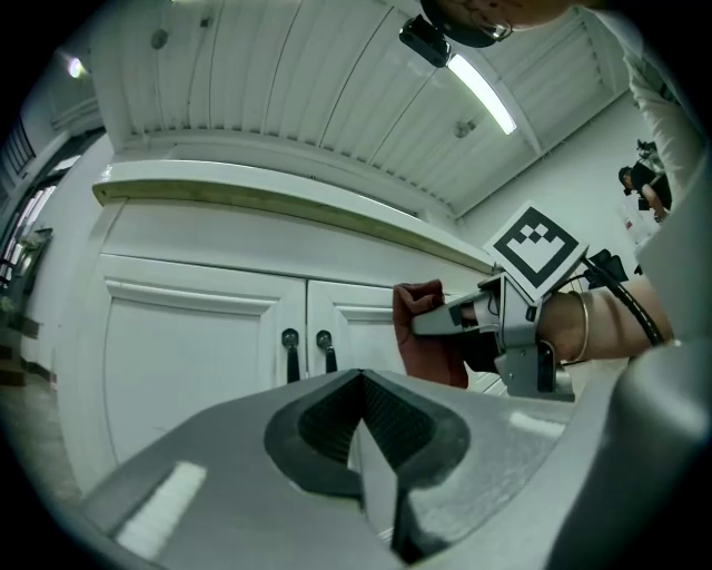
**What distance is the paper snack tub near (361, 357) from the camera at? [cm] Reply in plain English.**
I can't tell, because I don't see any paper snack tub.

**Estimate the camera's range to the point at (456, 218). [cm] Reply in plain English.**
The depth is 279.2 cm.

